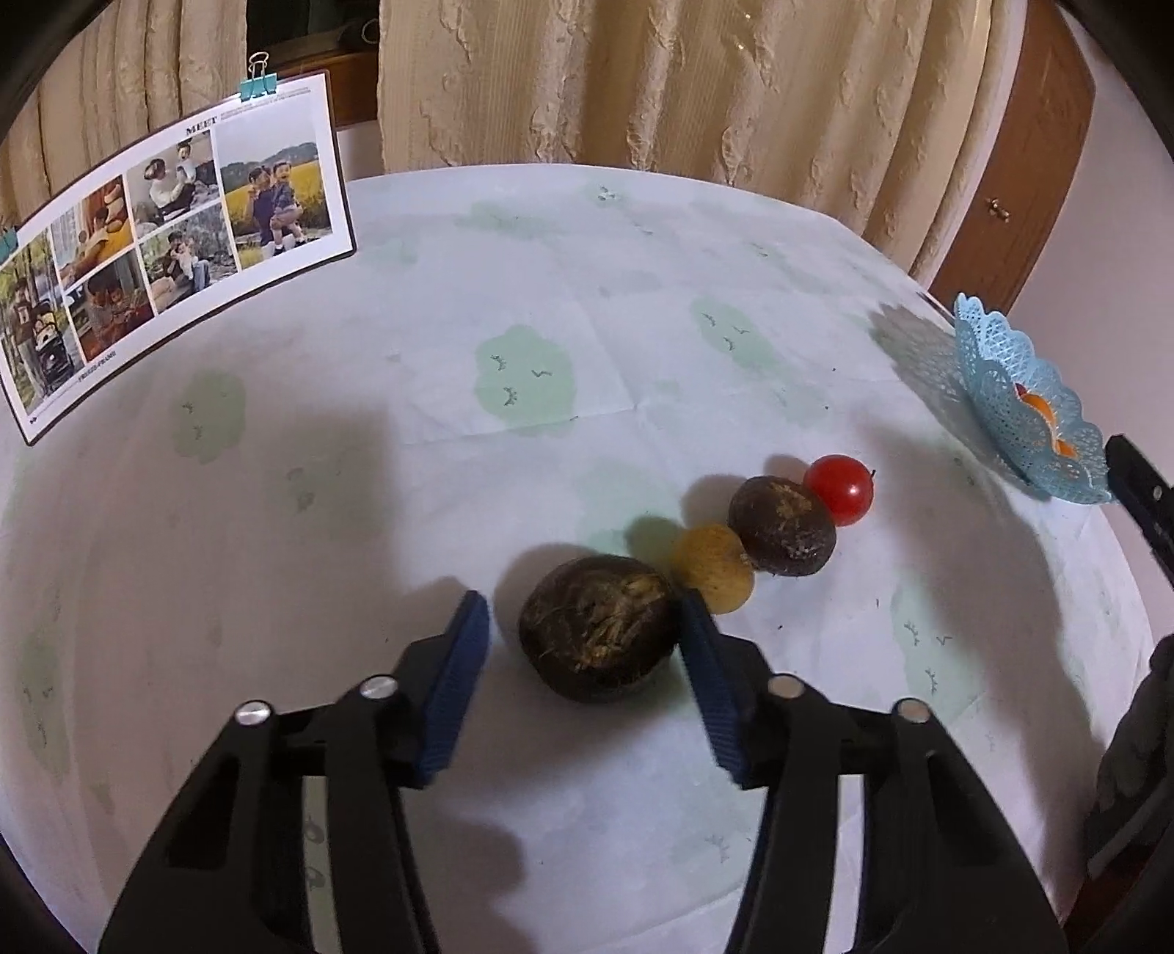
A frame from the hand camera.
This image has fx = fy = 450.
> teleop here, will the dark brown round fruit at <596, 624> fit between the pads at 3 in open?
Yes.
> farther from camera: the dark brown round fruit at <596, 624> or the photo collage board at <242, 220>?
photo collage board
